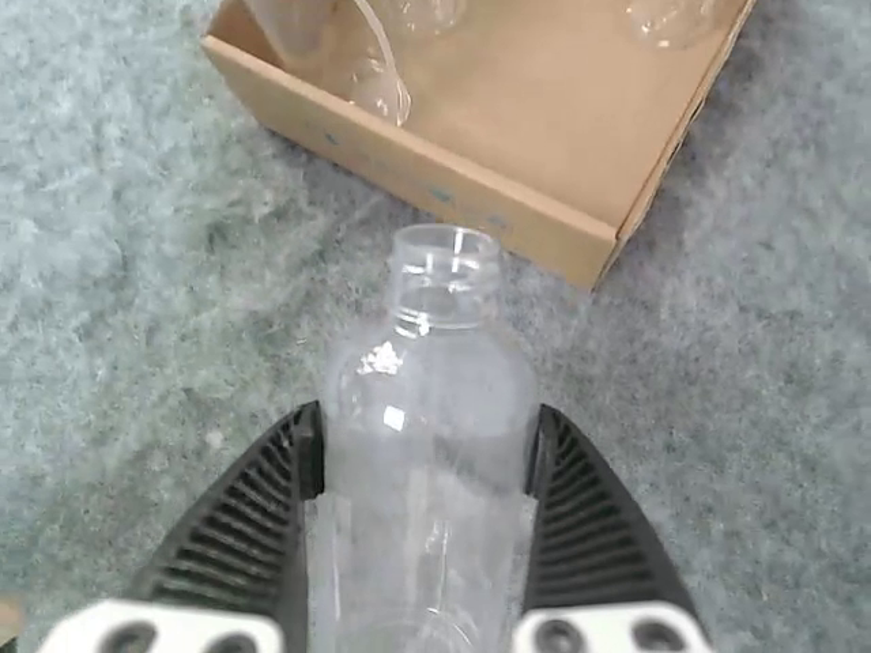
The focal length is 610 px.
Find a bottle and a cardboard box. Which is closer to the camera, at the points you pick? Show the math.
Bottle: at (430, 402), depth ≈ 12.0 cm
Cardboard box: at (546, 128), depth ≈ 25.6 cm
Comparison: 12.0 < 25.6
Closer: bottle
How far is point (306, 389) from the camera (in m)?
0.235
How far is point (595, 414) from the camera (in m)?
0.224
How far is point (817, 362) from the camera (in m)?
0.223
